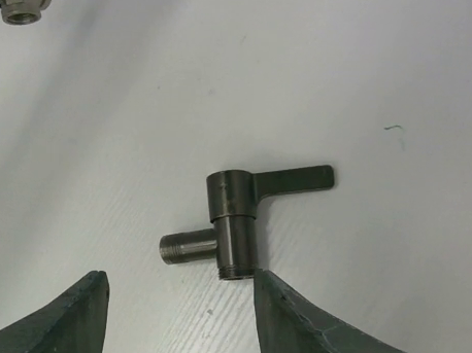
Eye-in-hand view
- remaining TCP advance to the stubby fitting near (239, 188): 11 centimetres
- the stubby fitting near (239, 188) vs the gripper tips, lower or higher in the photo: higher
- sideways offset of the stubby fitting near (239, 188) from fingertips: right 3 centimetres
